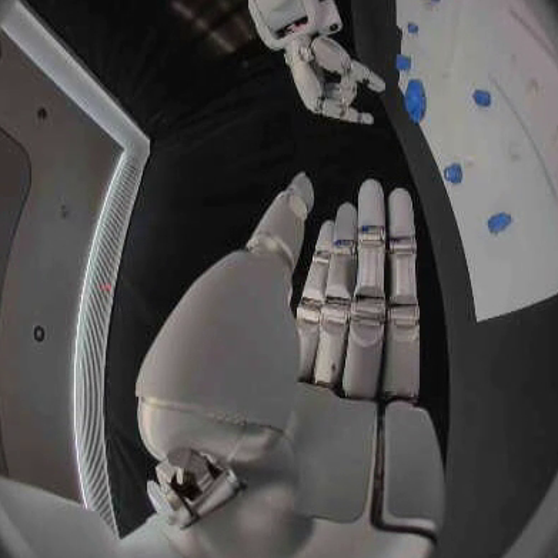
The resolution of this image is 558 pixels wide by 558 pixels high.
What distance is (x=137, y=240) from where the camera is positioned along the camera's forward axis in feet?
3.584

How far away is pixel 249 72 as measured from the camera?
985 millimetres

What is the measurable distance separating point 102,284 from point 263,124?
4.356 ft

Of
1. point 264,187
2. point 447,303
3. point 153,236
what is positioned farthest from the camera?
point 153,236

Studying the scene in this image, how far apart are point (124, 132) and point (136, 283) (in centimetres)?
116.5

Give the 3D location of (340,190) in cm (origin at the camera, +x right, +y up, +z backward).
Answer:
(22.2, 25.4, -65.2)

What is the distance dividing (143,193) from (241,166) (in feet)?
3.127

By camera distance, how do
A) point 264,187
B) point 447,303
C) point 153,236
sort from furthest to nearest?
point 153,236
point 264,187
point 447,303

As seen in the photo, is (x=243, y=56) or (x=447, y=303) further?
(x=243, y=56)

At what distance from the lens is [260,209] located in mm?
761

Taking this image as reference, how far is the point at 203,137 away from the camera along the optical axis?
3.492 feet

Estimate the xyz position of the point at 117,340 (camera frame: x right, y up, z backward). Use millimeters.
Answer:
(-1015, -325, -955)

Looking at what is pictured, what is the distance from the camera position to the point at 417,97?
0.218 meters

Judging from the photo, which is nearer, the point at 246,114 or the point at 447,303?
the point at 447,303

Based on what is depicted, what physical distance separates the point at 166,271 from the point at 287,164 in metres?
0.726

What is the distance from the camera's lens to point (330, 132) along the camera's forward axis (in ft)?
2.371

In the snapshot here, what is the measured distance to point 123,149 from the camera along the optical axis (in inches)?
46.47

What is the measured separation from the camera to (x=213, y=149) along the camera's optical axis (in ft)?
3.241

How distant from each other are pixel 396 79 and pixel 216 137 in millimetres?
1014

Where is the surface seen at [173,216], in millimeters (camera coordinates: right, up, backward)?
(-599, 282, -984)

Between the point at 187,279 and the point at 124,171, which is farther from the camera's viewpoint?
the point at 124,171

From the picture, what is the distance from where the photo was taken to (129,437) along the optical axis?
769 mm

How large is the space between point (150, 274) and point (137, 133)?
48.80 inches
